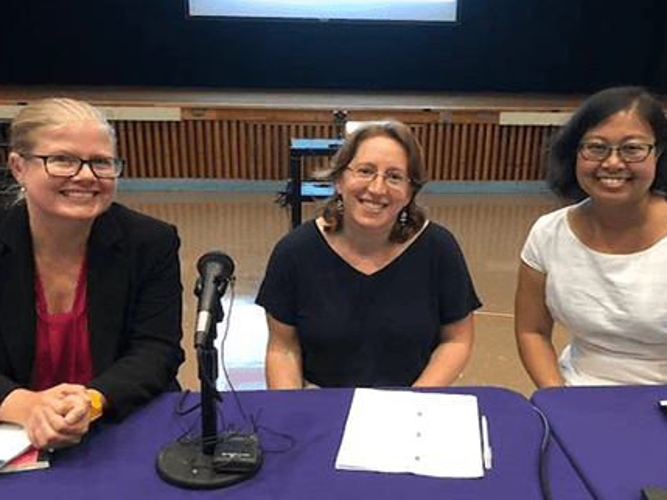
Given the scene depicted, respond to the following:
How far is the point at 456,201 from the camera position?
6214 mm

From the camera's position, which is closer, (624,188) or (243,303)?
(624,188)

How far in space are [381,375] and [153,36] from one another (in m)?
6.06

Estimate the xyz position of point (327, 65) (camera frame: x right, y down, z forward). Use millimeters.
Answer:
(-59, -1847, 7342)

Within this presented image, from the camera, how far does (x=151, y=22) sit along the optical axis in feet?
23.4

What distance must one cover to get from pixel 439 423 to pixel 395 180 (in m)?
0.67

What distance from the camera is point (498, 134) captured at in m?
6.39

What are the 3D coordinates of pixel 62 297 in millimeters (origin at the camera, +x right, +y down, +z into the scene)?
(-604, 106, 1642)

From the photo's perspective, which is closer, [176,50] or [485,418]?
[485,418]

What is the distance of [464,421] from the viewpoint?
1399mm

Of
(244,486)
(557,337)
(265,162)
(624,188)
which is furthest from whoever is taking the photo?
(265,162)

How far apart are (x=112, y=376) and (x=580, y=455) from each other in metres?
0.90

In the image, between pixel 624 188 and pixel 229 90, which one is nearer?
pixel 624 188

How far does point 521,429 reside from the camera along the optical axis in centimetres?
137

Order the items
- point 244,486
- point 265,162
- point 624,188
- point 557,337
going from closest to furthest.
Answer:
point 244,486 → point 624,188 → point 557,337 → point 265,162

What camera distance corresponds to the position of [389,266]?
1869 mm

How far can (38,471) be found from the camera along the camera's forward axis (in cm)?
124

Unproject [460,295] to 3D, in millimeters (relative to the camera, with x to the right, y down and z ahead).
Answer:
(337, 121, 1906)

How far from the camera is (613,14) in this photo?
283 inches

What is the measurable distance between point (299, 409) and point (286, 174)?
16.8 feet

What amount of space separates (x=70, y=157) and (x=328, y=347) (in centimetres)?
78

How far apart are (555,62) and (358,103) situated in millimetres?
2288

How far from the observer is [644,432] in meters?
1.35
